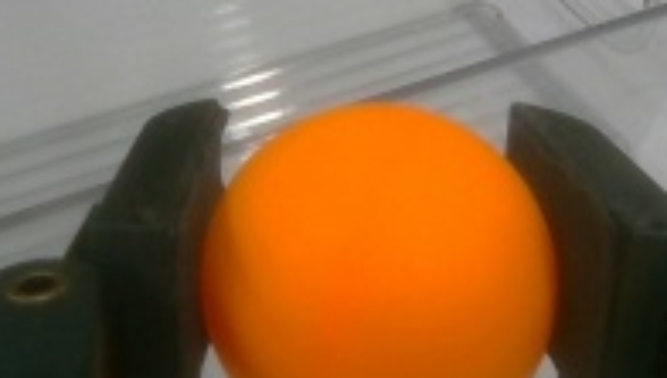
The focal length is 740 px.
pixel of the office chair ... not in this picture
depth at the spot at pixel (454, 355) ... 0.070 meters
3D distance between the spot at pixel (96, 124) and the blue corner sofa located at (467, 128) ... not in view
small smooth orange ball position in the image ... (379, 277)
